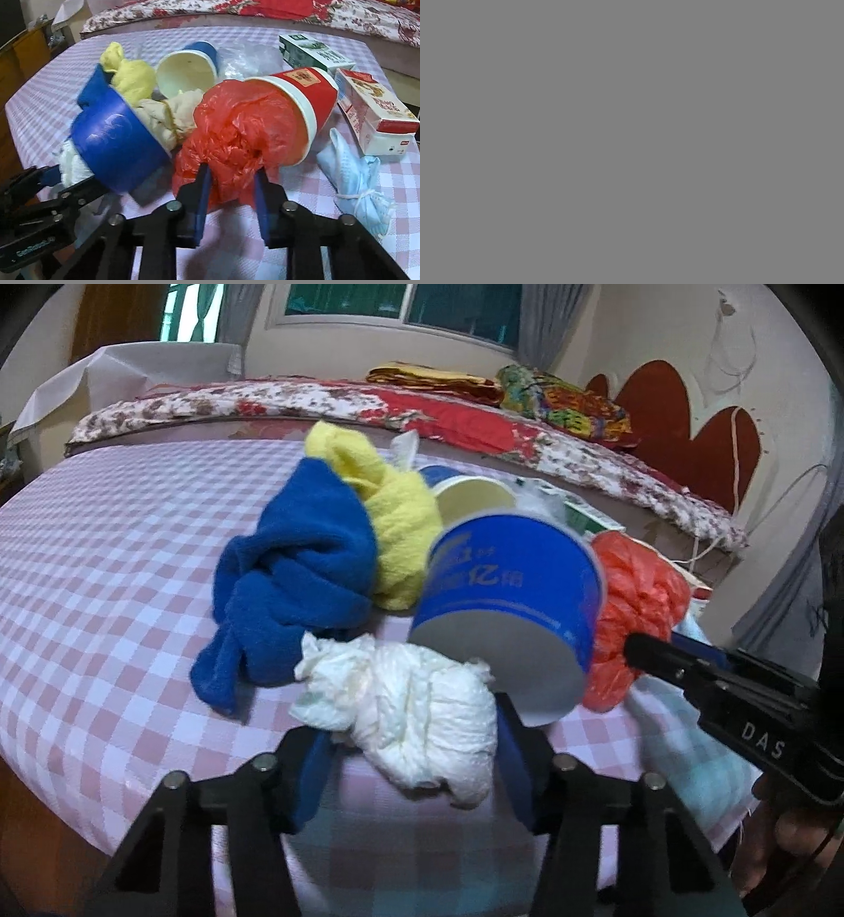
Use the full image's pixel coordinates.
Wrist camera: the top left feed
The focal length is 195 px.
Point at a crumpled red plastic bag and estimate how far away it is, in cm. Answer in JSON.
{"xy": [238, 128], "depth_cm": 11.0}
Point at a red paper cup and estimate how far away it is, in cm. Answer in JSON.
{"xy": [307, 96], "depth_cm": 12.8}
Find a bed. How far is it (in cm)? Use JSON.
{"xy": [259, 1], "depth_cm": 45.6}
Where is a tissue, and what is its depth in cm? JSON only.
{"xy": [72, 163], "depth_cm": 11.1}
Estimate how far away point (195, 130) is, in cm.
12.9
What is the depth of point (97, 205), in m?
0.135
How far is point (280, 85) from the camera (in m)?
0.124
